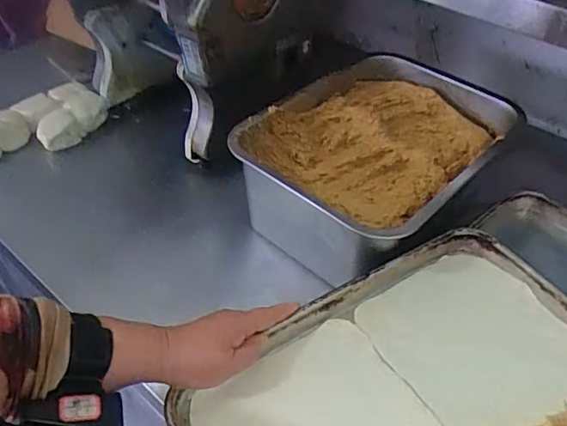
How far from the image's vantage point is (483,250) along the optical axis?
606 millimetres

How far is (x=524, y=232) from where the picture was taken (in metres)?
0.69

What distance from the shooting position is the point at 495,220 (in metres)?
0.69

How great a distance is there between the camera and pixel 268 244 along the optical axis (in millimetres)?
695

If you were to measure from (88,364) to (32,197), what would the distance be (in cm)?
47.4

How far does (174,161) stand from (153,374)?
0.45 metres

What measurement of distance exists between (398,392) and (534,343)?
0.16m

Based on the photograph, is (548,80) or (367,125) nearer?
(367,125)

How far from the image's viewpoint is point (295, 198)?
0.58 m

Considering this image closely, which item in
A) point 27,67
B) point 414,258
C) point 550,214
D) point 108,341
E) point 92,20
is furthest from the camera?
point 27,67

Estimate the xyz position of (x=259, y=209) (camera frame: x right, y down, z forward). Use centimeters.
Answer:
(-3.1, -0.4, 66.8)

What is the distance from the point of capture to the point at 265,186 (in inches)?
24.06

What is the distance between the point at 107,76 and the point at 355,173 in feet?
1.49

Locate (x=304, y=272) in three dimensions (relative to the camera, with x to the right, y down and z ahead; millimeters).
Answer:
(27, 76, 665)

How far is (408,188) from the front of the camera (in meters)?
0.65

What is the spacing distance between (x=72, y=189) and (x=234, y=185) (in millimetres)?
260

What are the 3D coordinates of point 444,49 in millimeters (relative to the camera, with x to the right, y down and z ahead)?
(316, -321, 1021)

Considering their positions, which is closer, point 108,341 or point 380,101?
point 108,341

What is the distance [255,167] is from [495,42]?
56.7 centimetres

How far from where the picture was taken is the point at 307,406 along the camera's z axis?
47.0 cm

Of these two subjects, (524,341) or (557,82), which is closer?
(524,341)

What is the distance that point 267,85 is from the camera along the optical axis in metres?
1.05

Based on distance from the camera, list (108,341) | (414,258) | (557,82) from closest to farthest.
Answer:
1. (108,341)
2. (414,258)
3. (557,82)
